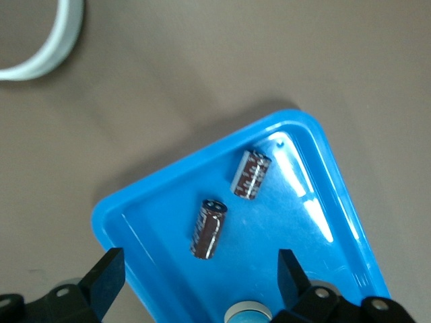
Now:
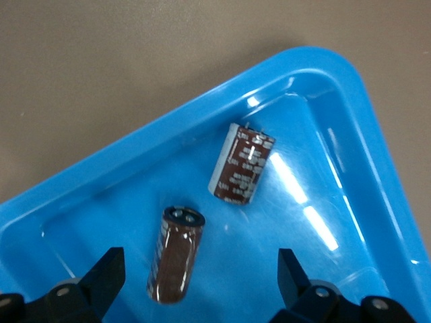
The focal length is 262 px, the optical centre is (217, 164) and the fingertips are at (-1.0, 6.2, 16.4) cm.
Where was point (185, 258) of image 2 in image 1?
[214, 231]
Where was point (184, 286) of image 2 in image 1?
[212, 248]
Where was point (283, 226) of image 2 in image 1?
[276, 213]
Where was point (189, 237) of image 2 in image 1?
[217, 218]
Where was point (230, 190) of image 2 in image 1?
[243, 191]
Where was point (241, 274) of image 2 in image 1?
[248, 243]
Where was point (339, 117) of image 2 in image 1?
[309, 148]
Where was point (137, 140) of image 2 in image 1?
[185, 162]
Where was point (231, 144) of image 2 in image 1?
[245, 164]
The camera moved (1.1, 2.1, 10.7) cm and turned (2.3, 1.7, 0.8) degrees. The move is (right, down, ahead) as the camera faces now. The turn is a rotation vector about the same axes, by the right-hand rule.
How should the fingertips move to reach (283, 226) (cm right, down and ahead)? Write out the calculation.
In image 1: (276, 213)
Lens distortion: small
Without the rotation = (276, 213) rotated by (-2.3, -1.7, -0.8) degrees = (269, 223)
Parallax in x = 269 - 283 = -14 px
Pixels from centre = 269 - 217 = 52 px
Depth = (focal length · move right - pixels from centre · move ahead) / parallax = (262 · 1.1 - 52 · 10.7) / (-14) = (288.2 - 556.4) / (-14) = -268.2 / (-14) = 19.2 cm
Right of the camera = (x - centre x) · depth / focal length = (283 - 217) · 19.2 / 262 = 4.8 cm
Down from the camera = (y - centre y) · depth / focal length = (226 - 164) · 19.2 / 262 = 4.5 cm
From the fingertips = (right, down, depth) - fingertips = (4.8, 4.5, 19.2) - (-1.0, 6.2, 16.4) = (5.8, -1.7, 2.8) cm
Between the fingers? no
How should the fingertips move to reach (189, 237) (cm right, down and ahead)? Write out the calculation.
In image 1: (217, 218)
Lens distortion: small
Without the rotation = (217, 218) rotated by (-2.3, -1.7, -0.8) degrees = (210, 229)
Parallax in x = 210 - 189 = 21 px
Pixels from centre = 210 - 217 = -7 px
Depth = (focal length · move right - pixels from centre · move ahead) / parallax = (262 · 1.1 - (-7) · 10.7) / 21 = (288.2 - (-74.9)) / 21 = 363.1 / 21 = 17.3 cm
Right of the camera = (x - centre x) · depth / focal length = (189 - 217) · 17.3 / 262 = -1.8 cm
Down from the camera = (y - centre y) · depth / focal length = (237 - 164) · 17.3 / 262 = 4.8 cm
From the fingertips = (right, down, depth) - fingertips = (-1.8, 4.8, 17.3) - (-1.0, 6.2, 16.4) = (-0.8, -1.4, 0.9) cm
Between the fingers? maybe
